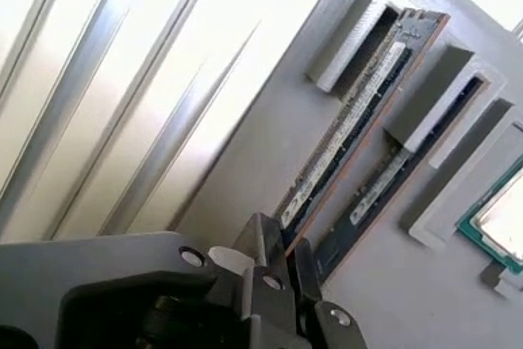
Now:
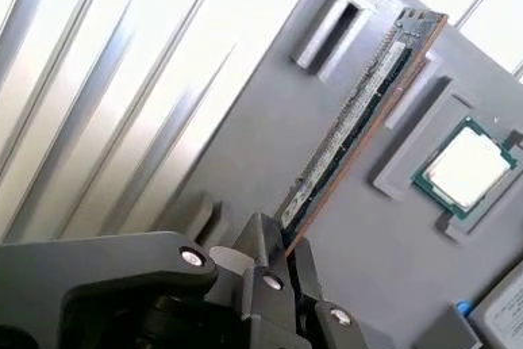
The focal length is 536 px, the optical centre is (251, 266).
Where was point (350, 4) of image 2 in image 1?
[388, 9]
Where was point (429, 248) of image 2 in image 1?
[472, 304]
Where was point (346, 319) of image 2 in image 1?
on the gripper
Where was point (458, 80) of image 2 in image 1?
[520, 105]
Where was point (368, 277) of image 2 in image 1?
[397, 338]
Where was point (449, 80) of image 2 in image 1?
[508, 105]
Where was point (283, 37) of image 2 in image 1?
[298, 49]
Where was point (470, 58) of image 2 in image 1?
out of view
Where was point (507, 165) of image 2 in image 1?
out of view
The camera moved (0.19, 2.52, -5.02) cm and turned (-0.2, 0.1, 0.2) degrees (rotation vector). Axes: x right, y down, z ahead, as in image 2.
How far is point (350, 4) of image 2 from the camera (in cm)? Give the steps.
Same point in image 1: (388, 9)
Lens distortion: small
Corrected for the turn = (388, 9) rotated by (0.2, -0.1, -0.2) degrees = (386, 6)
Disparity in x = 386 - 350 = 36 px
Pixels from centre = 386 - 251 = 135 px
Depth = (focal length * move right - pixels from centre * move ahead) / disparity = (536 * 0.19 - 135 * (-5.02)) / 36 = (101.84 - (-677.7)) / 36 = 779.54 / 36 = 21.7 cm
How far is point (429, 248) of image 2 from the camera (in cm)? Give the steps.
Same point in image 1: (472, 304)
Lens distortion: small
Corrected for the turn = (472, 304) rotated by (0.2, -0.1, -0.2) degrees = (471, 301)
Disparity in y = 301 - 248 = 53 px
Pixels from centre = 301 - 266 = 35 px
Depth = (focal length * move down - pixels from centre * move ahead) / disparity = (536 * 2.52 - 35 * (-5.02)) / 53 = (1350.72 - (-175.7)) / 53 = 1526.42 / 53 = 28.8 cm
